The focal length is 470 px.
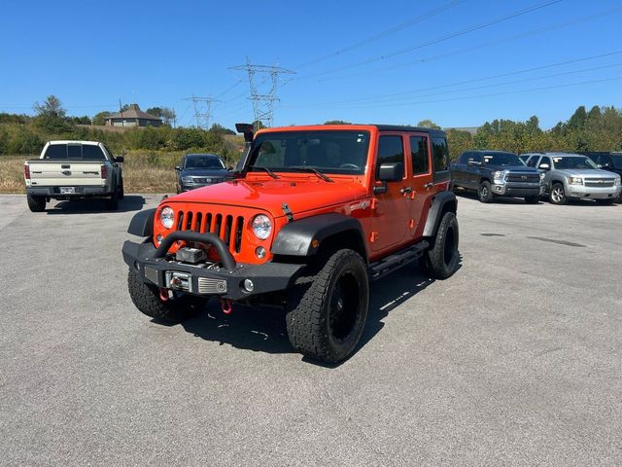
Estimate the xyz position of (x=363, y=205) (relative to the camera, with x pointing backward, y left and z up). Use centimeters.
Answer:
(-436, -49, 26)

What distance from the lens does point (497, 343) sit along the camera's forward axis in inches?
164

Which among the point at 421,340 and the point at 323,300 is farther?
the point at 421,340

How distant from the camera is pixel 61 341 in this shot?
13.6 ft

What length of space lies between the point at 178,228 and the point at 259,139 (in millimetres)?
1831

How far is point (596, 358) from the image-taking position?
3.89m

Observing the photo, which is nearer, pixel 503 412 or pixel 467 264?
pixel 503 412

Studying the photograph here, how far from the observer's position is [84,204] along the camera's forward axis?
14445 millimetres

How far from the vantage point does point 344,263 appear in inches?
145

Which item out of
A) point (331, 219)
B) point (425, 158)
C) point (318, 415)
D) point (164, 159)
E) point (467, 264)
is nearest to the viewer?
point (318, 415)

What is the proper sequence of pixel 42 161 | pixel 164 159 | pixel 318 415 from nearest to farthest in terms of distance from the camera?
pixel 318 415
pixel 42 161
pixel 164 159

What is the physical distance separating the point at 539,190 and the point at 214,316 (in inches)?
569

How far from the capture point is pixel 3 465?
2500 millimetres

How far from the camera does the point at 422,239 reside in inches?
238

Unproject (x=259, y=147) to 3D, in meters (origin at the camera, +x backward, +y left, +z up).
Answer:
(-5.29, 0.57, 0.96)

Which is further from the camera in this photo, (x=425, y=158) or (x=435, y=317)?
(x=425, y=158)

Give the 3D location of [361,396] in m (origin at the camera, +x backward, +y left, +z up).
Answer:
(-3.24, -0.34, -1.12)

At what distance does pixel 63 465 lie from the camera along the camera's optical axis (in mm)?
2502

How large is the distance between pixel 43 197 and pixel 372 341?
36.5 feet

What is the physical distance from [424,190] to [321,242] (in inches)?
101

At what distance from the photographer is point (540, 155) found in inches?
698

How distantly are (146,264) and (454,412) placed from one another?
2478mm

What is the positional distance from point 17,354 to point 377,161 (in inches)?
141
